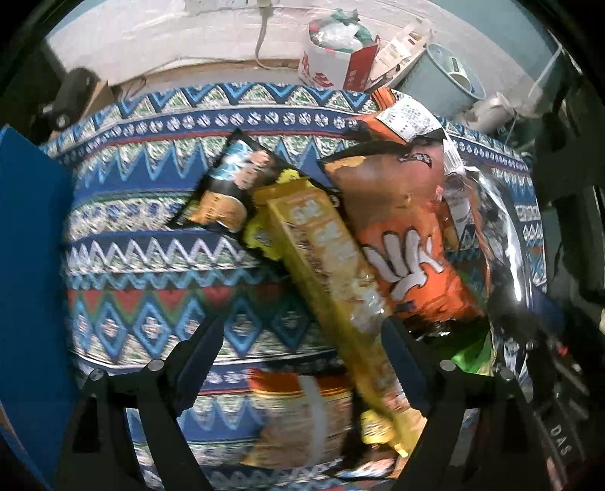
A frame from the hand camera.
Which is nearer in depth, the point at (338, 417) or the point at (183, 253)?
point at (338, 417)
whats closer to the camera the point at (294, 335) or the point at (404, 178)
point at (404, 178)
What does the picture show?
Two dark gripper fingers reach toward a pile of colourful packets, including a long yellow one and a bright orange one, lying on a patterned cloth.
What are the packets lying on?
They are on a mostly blue and white cloth with zigzag and diamond patterns.
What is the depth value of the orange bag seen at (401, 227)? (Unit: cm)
14.3
